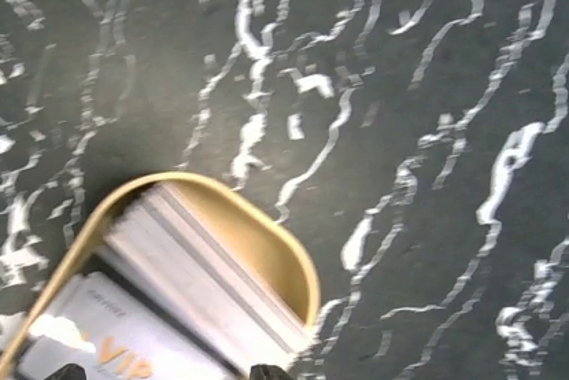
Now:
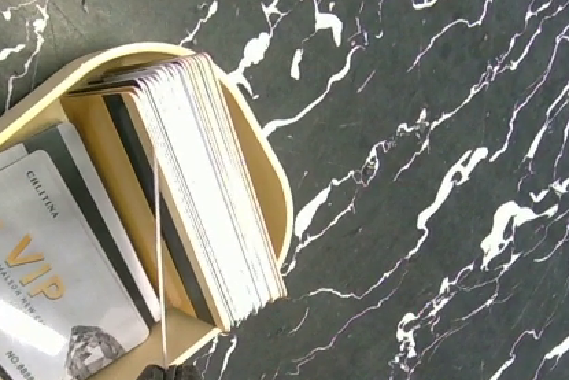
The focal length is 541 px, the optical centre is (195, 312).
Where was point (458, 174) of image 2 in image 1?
[511, 158]
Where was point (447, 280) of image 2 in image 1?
[542, 263]
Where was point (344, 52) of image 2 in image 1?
[337, 100]
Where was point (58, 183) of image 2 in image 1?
[116, 290]
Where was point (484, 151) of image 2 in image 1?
[535, 126]
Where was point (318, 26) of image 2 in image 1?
[303, 89]
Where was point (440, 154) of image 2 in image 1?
[481, 147]
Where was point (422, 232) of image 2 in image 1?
[489, 226]
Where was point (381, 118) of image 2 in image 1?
[399, 139]
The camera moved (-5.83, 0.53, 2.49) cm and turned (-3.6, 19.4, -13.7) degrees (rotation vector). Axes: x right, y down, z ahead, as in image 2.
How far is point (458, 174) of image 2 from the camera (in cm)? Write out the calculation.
Same point in image 1: (511, 158)
Lens distortion: small
Without the rotation = (511, 158) rotated by (3.6, -19.4, 13.7) degrees = (330, 194)
Shift in x = 330 - 458 = -128 px
Pixels from centre = 330 - 195 = 135 px
Depth = (focal length * move right - pixels from centre * move ahead) / shift = (541 * (-5.83) - 135 * 2.49) / (-128) = (-3154.03 - 336.15) / (-128) = -3490.18 / (-128) = 27.3 cm
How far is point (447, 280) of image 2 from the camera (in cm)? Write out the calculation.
Same point in image 1: (542, 263)
Lens distortion: small
Without the rotation = (542, 263) rotated by (3.6, -19.4, 13.7) degrees = (330, 290)
Shift in x = 330 - 447 = -117 px
Pixels from centre = 330 - 195 = 135 px
Depth = (focal length * move right - pixels from centre * move ahead) / shift = (541 * (-5.83) - 135 * 2.49) / (-117) = (-3154.03 - 336.15) / (-117) = -3490.18 / (-117) = 29.8 cm
